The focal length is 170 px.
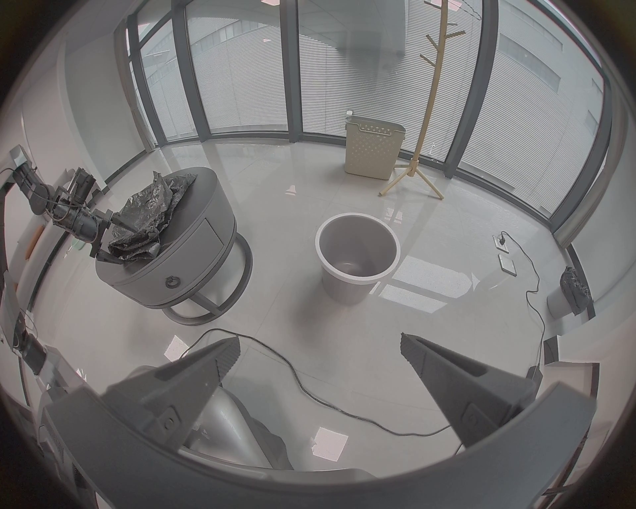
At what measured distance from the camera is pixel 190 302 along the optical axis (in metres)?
0.581

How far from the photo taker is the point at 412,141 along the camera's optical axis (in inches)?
47.93

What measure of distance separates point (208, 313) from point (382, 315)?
24.76 inches

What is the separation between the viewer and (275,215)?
34.30 inches

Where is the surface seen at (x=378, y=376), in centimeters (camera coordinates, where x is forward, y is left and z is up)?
(44.6, -18.8, -38.0)

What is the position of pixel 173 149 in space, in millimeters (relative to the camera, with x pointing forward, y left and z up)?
(1927, 2279, 1642)

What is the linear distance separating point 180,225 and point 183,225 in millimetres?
13

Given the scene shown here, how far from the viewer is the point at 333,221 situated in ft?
1.669

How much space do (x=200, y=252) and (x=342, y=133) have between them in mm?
1615

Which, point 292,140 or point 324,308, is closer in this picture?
point 324,308

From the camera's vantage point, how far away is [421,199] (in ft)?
3.164

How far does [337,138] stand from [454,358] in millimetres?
1757

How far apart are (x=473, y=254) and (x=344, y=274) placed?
815 mm

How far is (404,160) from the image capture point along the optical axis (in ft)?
4.252

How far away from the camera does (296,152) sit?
53.61 inches

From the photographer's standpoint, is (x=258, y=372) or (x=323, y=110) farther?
(x=323, y=110)

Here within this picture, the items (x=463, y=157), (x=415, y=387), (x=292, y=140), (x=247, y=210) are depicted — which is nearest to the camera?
(x=415, y=387)

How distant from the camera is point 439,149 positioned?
3.800ft

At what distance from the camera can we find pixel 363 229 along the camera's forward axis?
1.767ft

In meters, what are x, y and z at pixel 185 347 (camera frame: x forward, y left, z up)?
(0.481, 0.487, -0.342)

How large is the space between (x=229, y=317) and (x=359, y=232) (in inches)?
21.68

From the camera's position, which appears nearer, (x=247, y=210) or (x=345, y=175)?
(x=247, y=210)

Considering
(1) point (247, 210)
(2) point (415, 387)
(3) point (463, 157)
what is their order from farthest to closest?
(3) point (463, 157), (1) point (247, 210), (2) point (415, 387)
